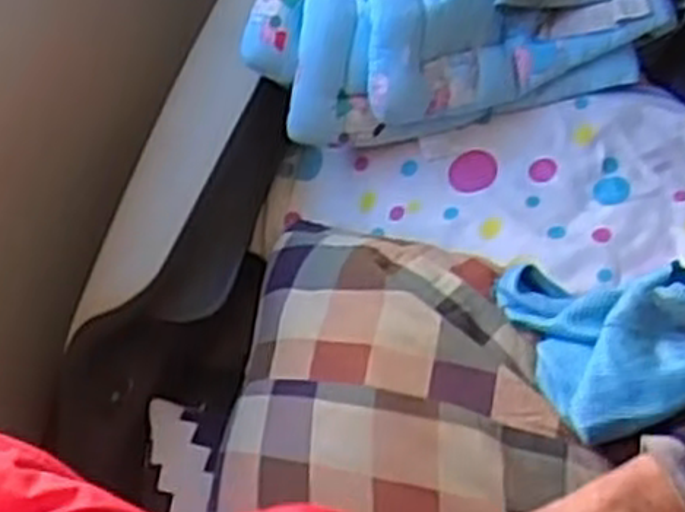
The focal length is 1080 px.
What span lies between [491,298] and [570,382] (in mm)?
106

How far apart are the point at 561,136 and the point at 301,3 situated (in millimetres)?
281

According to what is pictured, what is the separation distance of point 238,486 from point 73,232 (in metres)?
0.600

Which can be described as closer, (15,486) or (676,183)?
(15,486)

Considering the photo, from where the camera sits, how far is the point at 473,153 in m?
1.047

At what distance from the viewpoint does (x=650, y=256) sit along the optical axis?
96.2cm

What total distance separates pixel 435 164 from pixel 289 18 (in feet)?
0.651

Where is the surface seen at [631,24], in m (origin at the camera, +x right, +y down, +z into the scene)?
(0.267, -0.215, 1.031)

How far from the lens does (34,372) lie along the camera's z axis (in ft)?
4.638

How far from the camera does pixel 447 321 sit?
86.7 centimetres

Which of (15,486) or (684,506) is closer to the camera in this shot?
(684,506)

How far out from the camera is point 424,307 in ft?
2.872

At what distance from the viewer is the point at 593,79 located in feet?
3.484

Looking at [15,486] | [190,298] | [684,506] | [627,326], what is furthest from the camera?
[190,298]

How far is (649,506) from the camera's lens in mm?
462

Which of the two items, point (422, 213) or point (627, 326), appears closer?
point (627, 326)

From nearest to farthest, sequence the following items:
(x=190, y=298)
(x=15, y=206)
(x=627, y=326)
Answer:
(x=627, y=326)
(x=190, y=298)
(x=15, y=206)

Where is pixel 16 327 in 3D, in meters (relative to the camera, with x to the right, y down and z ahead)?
(-0.421, 0.092, 1.374)

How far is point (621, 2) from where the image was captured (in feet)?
3.390

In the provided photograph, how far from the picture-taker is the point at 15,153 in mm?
1228

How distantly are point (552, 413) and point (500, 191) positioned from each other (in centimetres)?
26.3

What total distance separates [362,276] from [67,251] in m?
0.592

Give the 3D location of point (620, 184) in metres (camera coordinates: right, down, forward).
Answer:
(0.258, -0.066, 1.031)
